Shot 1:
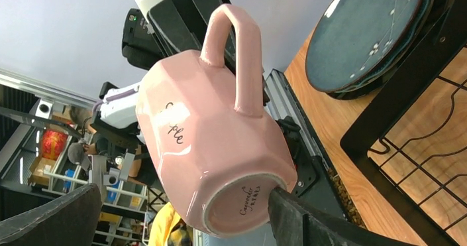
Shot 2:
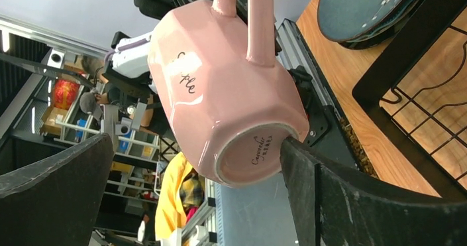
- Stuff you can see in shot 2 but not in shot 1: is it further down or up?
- Down.
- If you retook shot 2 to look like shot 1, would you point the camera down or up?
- Up.
